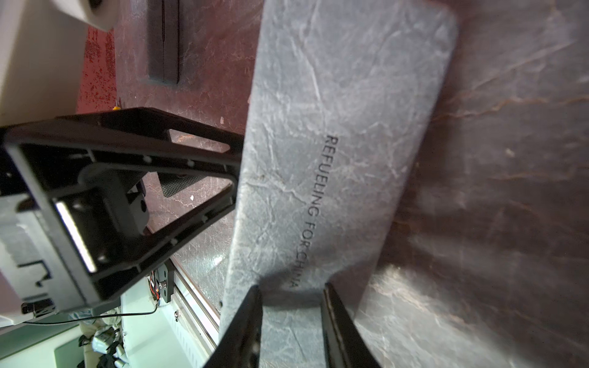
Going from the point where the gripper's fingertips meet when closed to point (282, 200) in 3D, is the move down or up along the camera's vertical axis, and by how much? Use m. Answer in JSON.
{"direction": "up", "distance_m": 0.043}

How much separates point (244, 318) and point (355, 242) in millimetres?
51

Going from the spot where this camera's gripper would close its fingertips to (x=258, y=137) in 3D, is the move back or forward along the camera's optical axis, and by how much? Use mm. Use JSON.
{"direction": "back", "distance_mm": 18}

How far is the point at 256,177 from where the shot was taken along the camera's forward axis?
0.081 m

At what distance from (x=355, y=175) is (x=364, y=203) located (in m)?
0.012

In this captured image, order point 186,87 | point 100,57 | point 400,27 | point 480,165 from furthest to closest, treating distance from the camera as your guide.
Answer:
point 100,57
point 186,87
point 480,165
point 400,27

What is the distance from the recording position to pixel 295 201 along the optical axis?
0.083 meters

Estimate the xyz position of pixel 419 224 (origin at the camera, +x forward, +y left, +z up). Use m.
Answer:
(0.104, -0.065, -0.021)

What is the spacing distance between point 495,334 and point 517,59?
4.16 inches

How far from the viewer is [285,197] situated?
0.083 metres

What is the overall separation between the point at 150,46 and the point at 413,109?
293 mm

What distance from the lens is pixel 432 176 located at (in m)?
0.099

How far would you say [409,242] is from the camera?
0.354 ft

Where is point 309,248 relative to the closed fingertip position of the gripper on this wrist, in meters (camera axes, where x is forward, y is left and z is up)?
(-0.007, -0.007, 0.024)

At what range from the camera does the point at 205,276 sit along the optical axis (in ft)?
0.877

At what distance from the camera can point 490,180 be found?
8.6 centimetres

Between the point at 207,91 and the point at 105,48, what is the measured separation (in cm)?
49.6

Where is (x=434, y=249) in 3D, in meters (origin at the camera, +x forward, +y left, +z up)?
(0.101, -0.070, -0.031)

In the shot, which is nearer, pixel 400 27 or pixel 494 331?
pixel 400 27

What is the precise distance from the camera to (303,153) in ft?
0.256

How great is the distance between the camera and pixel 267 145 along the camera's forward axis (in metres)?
0.078

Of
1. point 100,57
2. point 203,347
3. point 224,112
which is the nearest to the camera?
point 224,112

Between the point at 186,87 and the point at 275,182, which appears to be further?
the point at 186,87

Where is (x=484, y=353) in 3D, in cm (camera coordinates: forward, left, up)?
(9.2, -8.7, -7.2)

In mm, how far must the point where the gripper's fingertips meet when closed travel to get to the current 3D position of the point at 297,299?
2

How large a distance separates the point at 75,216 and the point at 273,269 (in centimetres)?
7.4

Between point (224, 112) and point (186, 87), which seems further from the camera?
point (186, 87)
